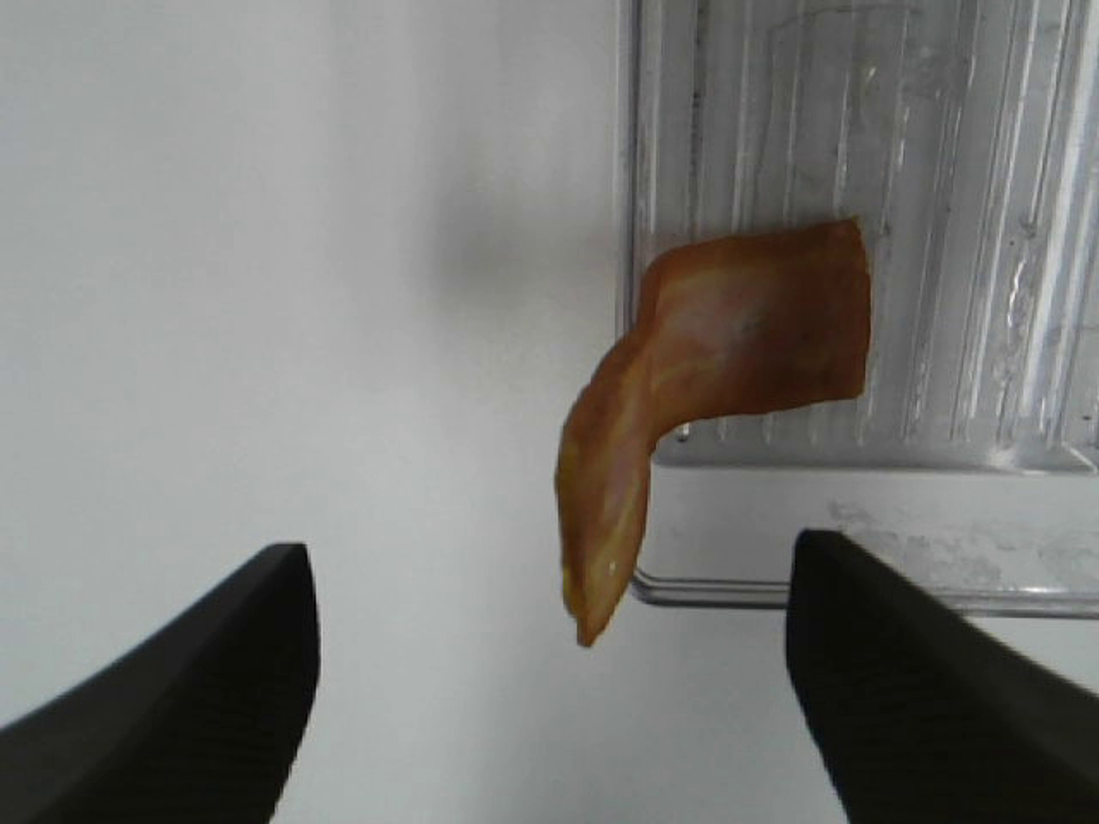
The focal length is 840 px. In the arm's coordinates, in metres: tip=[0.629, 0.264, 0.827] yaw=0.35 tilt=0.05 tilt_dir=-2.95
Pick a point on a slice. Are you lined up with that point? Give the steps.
Slice: pixel (752, 325)
Where the gripper would land: (547, 565)
Offset right in the picture ≈ 0.044 m
Offset up in the picture ≈ 0.015 m
Picture right, in the arm's axes = (cos(yaw), sin(yaw)) = (cos(0.35), sin(0.35)) = (0.939, 0.343)
Picture up, in the arm's axes = (-sin(yaw), cos(yaw)) = (-0.343, 0.939)
Move = offset right × picture right + offset up × picture up = 0.044 × (0.939, 0.343) + 0.015 × (-0.343, 0.939) = (0.036, 0.029) m
New position = tip + move = (0.629, 0.264) + (0.036, 0.029) = (0.665, 0.293) m
Distance to move = √(0.036² + 0.029²) = 0.046 m
Lined up (within 0.02 m)? 0.046 ≥ 0.02, so no
